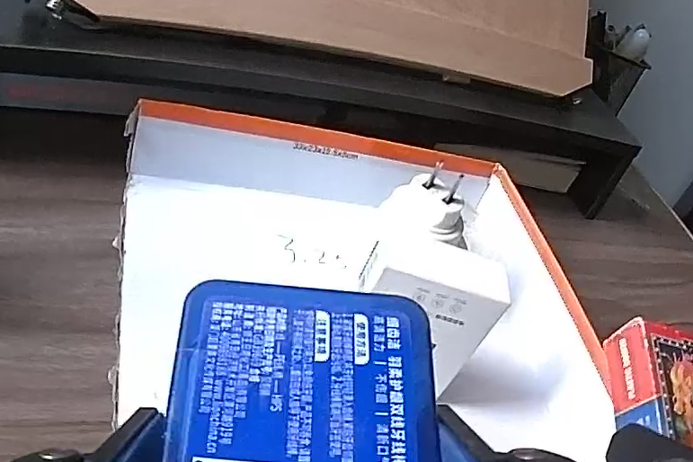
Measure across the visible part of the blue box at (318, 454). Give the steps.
Actual span ≈ 5.5 cm
Opposite edges: (164, 457), (438, 453)
Apparent span = √((438 - 164)² + (457 - 453)²) = 274 px
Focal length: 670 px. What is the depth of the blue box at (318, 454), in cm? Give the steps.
Distance = focal length · actual span / apparent span = 670 · 5.5 / 274 = 13.4 cm
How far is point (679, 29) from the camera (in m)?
0.67
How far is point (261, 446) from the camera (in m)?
0.13
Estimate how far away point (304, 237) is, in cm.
38.2
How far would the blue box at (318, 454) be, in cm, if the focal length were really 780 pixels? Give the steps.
Distance = focal length · actual span / apparent span = 780 · 5.5 / 274 = 15.7 cm
